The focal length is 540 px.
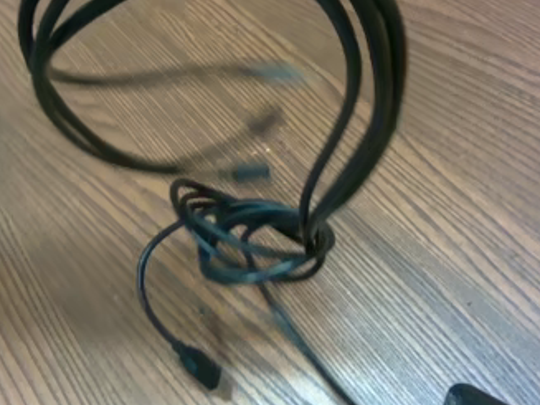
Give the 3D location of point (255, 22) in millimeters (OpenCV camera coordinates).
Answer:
(-15, -166, 501)

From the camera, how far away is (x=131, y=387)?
340 millimetres

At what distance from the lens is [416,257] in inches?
14.74

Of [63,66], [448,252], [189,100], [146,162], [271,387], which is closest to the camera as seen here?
[271,387]

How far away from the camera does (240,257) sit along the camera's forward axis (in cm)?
38.2

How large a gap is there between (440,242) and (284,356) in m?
0.129

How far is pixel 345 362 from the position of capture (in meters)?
0.342

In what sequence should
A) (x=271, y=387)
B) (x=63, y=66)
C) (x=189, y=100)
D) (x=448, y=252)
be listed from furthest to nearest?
(x=63, y=66) → (x=189, y=100) → (x=448, y=252) → (x=271, y=387)

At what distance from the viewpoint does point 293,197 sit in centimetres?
40.4

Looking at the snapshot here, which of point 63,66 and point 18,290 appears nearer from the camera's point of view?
point 18,290

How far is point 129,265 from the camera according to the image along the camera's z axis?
1.265 ft

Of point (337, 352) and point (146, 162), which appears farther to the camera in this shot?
point (146, 162)

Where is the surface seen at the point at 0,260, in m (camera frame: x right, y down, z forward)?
(-0.212, 0.046, 0.395)

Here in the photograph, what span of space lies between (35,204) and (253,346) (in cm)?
21.6

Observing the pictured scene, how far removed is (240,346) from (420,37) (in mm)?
297

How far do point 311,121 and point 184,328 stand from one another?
0.628 ft

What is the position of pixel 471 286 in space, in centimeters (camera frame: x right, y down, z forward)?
(12.5, 5.3, 36.2)

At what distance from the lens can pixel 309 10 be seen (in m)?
0.501

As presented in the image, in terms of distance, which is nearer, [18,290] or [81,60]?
[18,290]

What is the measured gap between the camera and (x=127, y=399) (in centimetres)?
33.7

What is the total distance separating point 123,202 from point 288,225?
0.132m

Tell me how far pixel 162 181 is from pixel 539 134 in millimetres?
275

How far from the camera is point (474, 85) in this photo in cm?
44.2
